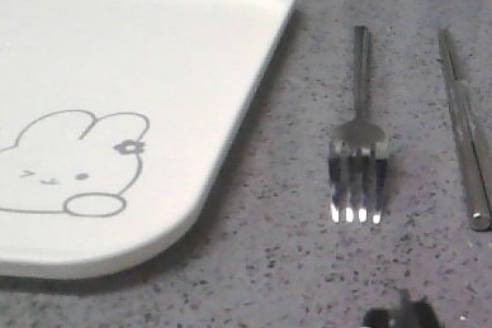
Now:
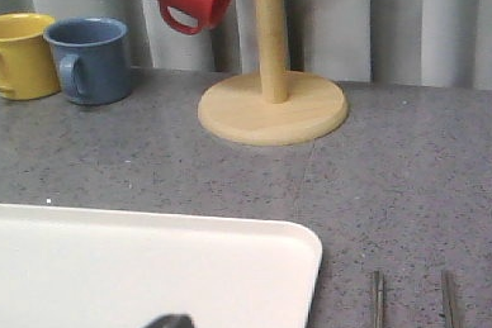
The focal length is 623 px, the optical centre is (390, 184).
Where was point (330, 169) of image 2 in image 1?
out of view
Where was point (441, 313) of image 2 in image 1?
[438, 58]
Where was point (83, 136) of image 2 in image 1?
out of view
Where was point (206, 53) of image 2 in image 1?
out of view
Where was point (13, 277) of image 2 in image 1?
out of view
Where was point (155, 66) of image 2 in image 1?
out of view
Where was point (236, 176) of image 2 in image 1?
out of view
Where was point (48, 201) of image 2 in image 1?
out of view
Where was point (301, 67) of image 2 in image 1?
out of view
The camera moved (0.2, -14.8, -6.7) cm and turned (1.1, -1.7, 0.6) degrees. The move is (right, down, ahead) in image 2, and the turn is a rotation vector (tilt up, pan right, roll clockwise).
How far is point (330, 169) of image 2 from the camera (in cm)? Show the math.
In image 1: out of view, so can't triangulate
Depth ≈ 55.1 cm
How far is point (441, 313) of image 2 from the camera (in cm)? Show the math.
In image 1: (438, 58)
Lens distortion: small
With the camera's turn undone = (438, 58) rotated by (-1.1, 1.7, -0.6) degrees = (455, 69)
Parallax in y = 69 - 313 = -244 px
Pixels from centre = 69 - 184 = -115 px
Depth = (focal length * move down - pixels from centre * move ahead) / parallax = (623 * (-14.8) - (-115) * (-6.7)) / (-244) = (-9220.4 - 770.5) / (-244) = -9990.9 / (-244) = 40.9 cm
